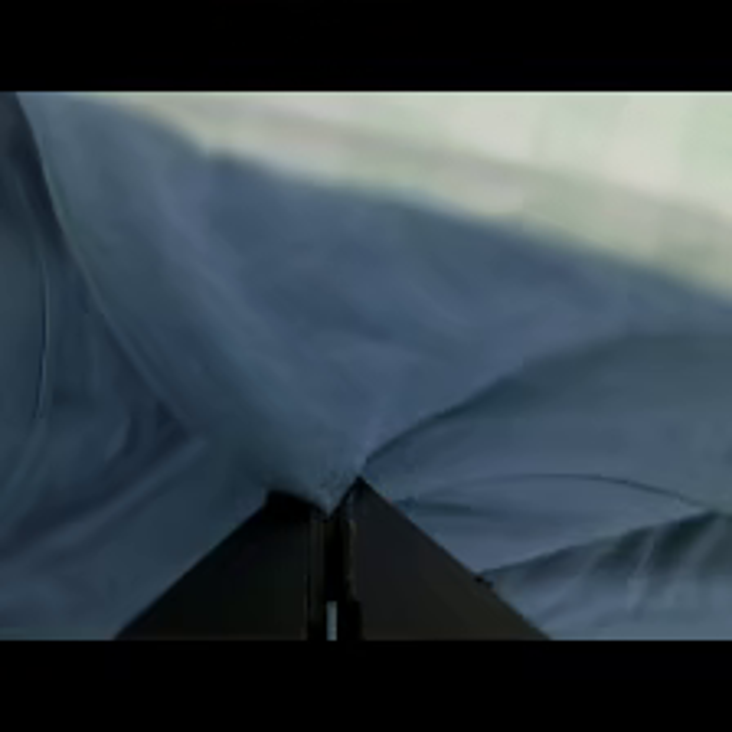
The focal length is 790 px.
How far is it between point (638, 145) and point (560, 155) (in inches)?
1.68

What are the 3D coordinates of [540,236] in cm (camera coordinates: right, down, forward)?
(8.0, -5.7, 31.5)

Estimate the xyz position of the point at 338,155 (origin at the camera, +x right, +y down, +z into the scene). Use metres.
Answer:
(-0.001, -0.076, 0.268)

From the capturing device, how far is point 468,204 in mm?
296

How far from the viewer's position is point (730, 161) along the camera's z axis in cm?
35.5

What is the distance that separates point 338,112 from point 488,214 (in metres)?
0.073

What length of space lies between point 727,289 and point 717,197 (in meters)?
0.045

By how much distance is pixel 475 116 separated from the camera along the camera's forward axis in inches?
11.39

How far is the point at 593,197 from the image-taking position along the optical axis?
1.065ft

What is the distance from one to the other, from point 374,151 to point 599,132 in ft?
0.343

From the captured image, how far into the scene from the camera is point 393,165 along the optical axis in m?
0.278

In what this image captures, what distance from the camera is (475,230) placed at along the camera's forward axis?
0.300 metres

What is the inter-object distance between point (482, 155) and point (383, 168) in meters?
0.043

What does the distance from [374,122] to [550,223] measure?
3.52 inches

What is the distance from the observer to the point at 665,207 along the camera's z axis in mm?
344

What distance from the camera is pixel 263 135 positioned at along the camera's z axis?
0.840 ft

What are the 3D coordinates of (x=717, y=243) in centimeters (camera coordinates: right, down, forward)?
(17.5, -6.3, 36.5)

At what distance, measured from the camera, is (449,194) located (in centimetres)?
29.2
